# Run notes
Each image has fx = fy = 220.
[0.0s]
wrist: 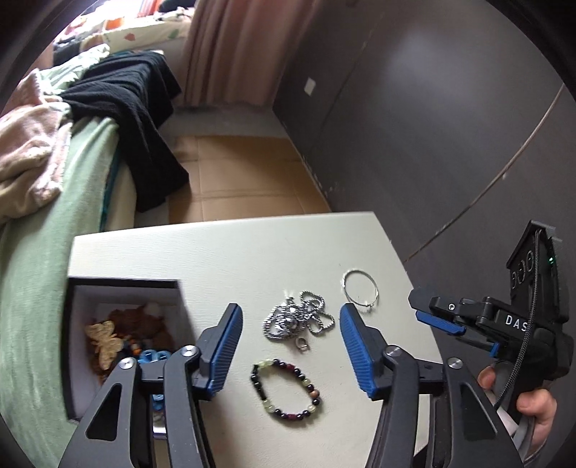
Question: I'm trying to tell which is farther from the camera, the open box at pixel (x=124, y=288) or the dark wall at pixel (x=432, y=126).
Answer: the dark wall

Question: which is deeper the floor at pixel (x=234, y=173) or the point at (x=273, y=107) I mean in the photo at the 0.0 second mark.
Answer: the point at (x=273, y=107)

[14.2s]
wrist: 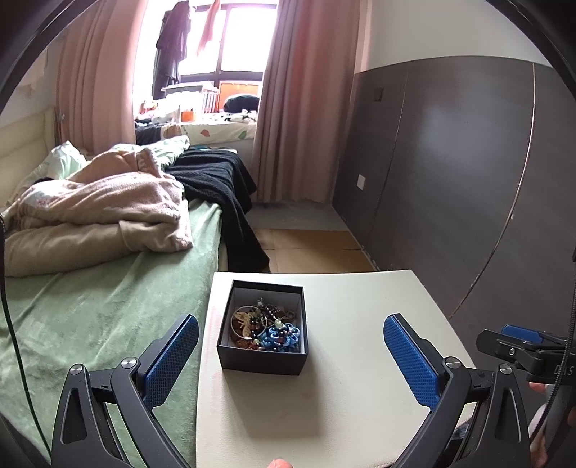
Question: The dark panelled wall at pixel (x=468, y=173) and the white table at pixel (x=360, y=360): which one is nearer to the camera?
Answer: the white table

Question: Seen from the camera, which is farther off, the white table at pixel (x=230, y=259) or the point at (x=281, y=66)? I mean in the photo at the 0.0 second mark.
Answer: the point at (x=281, y=66)

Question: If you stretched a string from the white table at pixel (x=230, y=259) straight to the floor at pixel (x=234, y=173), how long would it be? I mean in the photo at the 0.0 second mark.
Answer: about 0.81 m

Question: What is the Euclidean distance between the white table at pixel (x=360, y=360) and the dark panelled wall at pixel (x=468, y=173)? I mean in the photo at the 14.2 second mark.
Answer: about 0.73 m

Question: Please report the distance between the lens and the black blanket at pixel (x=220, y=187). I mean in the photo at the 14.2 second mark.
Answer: about 0.71 m

